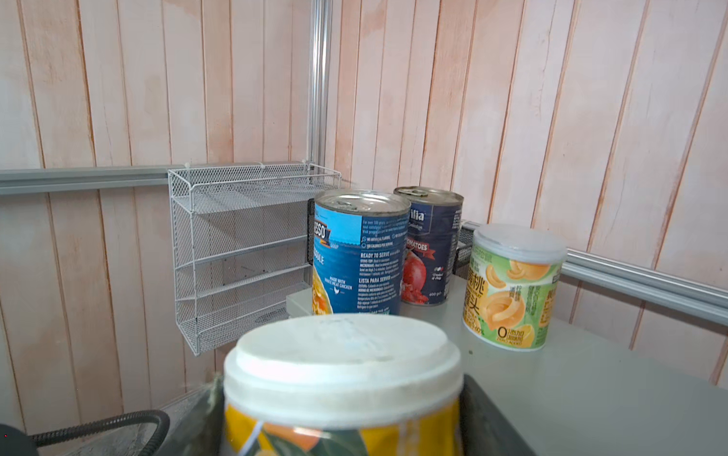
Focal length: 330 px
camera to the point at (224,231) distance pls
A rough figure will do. 0.65 m
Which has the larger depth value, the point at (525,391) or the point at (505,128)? the point at (505,128)
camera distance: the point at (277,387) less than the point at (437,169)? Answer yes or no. yes
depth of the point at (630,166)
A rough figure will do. 0.44 m
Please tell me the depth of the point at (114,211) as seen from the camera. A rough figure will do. 0.53 m
